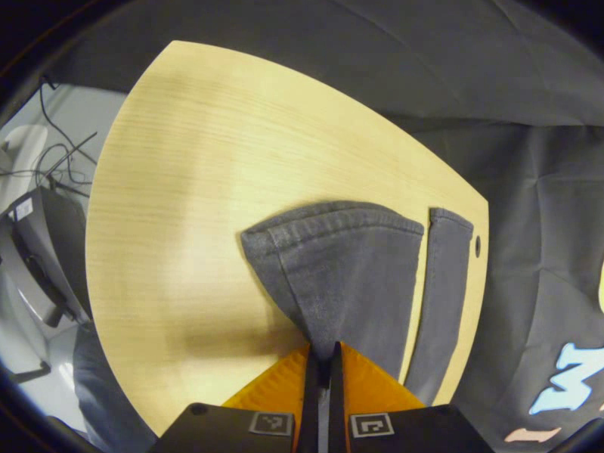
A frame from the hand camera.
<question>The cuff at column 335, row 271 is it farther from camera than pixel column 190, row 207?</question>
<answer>Yes</answer>
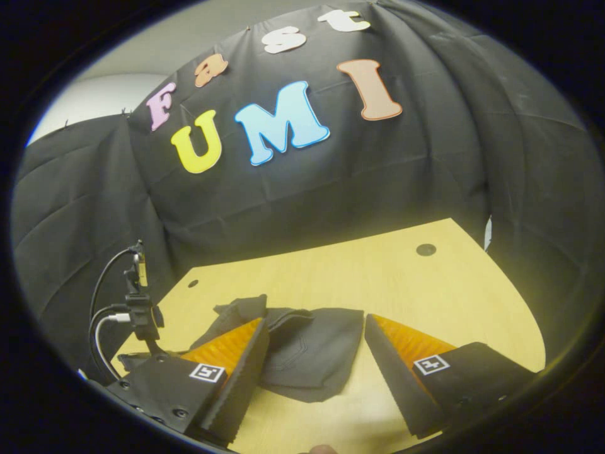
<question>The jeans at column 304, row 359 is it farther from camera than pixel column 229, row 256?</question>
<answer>No</answer>
